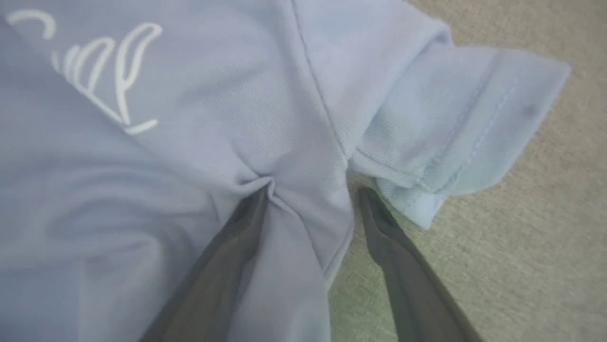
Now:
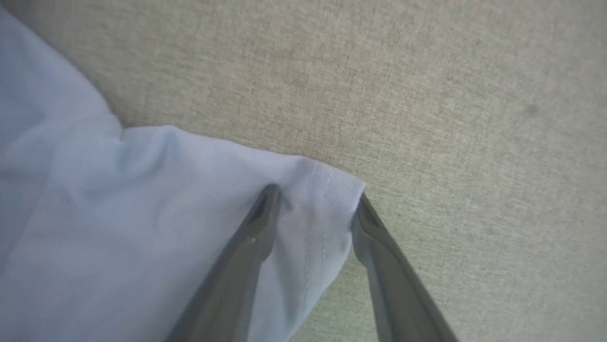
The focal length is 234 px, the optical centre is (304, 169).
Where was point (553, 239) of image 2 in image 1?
out of view
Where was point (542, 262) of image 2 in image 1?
out of view
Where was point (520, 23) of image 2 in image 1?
out of view
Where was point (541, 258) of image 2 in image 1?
out of view
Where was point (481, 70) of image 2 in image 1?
out of view
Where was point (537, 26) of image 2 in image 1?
out of view
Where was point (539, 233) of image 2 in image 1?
out of view
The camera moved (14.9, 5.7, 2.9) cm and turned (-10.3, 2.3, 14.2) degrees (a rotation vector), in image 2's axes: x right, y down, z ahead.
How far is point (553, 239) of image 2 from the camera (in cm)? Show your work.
Match in image 1: out of view, so can't triangulate
Depth ~ 11.9 cm
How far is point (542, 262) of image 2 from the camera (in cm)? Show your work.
Match in image 1: out of view, so can't triangulate
Depth ~ 12.1 cm
